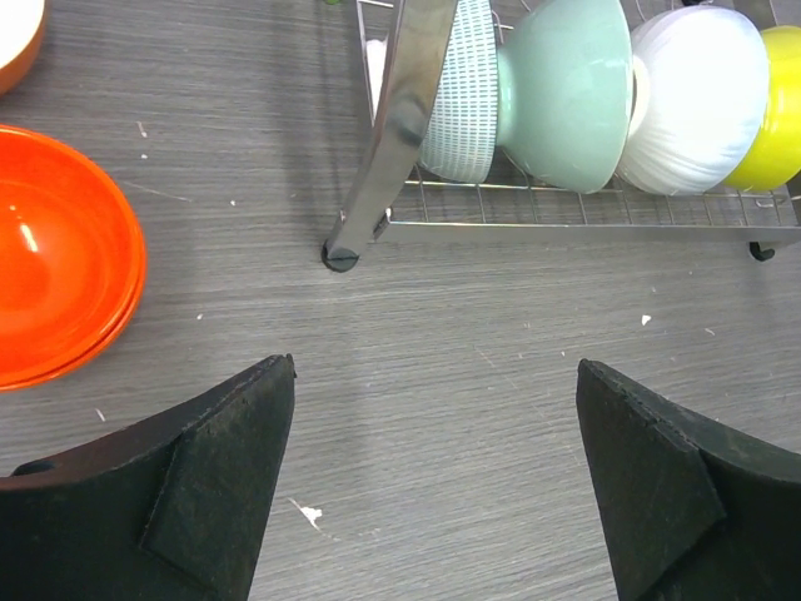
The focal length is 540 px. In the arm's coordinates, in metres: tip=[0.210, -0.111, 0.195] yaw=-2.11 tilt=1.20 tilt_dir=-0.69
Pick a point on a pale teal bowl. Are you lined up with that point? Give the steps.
Pale teal bowl: pixel (566, 84)
Spot straight below the gripper: (323, 421)
Gap right in the image ≈ 0.092 m
Gap up in the image ≈ 0.164 m
Image right, in the arm's axes = (cos(yaw), sin(yaw)) = (cos(-2.11), sin(-2.11)) = (-0.513, -0.858)
Image up, in the arm's axes = (-sin(yaw), cos(yaw)) = (0.858, -0.513)
Move = gap right * image right + gap up * image up = 0.092 * (-0.513, -0.858) + 0.164 * (0.858, -0.513) = (0.094, -0.163) m
Goal = tip + move = (0.210, -0.111) + (0.094, -0.163) = (0.304, -0.274) m
Distance to move = sqrt(0.094^2 + (-0.163)^2) = 0.188 m
Lined up (within 0.02 m)? 0.188 >= 0.02, so no
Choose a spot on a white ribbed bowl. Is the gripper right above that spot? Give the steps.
White ribbed bowl: pixel (698, 43)
Spot straight below the gripper: (323, 421)
Gap right in the image ≈ 0.174 m
Gap up in the image ≈ 0.206 m
Image right, in the arm's axes = (cos(yaw), sin(yaw)) = (cos(-2.11), sin(-2.11)) = (-0.513, -0.858)
Image up, in the arm's axes = (-sin(yaw), cos(yaw)) = (0.858, -0.513)
Move = gap right * image right + gap up * image up = 0.174 * (-0.513, -0.858) + 0.206 * (0.858, -0.513) = (0.087, -0.255) m
Goal = tip + move = (0.210, -0.111) + (0.087, -0.255) = (0.297, -0.366) m
Distance to move = sqrt(0.087^2 + (-0.255)^2) = 0.269 m
Lined up (within 0.02 m)? 0.269 >= 0.02, so no
